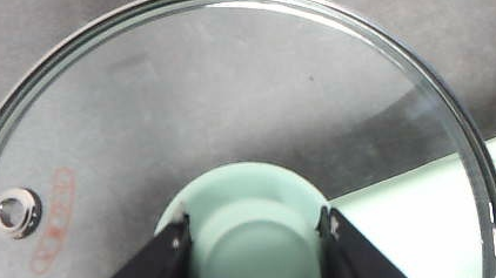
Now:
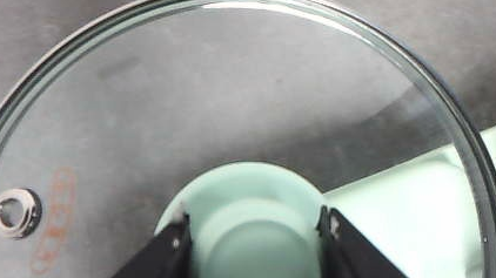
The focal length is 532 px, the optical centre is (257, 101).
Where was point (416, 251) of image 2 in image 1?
[458, 246]
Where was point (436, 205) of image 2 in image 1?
hidden
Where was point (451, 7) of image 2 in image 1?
[484, 4]
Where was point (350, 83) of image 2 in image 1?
[383, 80]
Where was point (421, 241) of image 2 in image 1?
[463, 236]
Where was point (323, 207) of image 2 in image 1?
on the gripper
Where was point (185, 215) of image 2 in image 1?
on the gripper
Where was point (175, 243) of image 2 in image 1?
on the gripper
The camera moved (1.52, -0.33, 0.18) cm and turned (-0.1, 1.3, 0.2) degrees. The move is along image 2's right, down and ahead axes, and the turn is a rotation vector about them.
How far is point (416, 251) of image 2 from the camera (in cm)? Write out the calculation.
In image 1: (458, 246)
Lens distortion: small
With the camera's turn undone = (458, 246) rotated by (0.1, -1.3, -0.2) degrees = (445, 243)
Shift in x = 445 - 416 = 29 px
Pixels from centre = 445 - 257 = 188 px
Depth = (focal length * move right - pixels from centre * move ahead) / shift = (532 * 1.52 - 188 * 0.18) / 29 = (808.64 - 33.84) / 29 = 774.8 / 29 = 26.7 cm
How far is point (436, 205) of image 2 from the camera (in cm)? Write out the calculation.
In image 1: hidden, so can't triangulate
Depth by eye ~ 27.3 cm
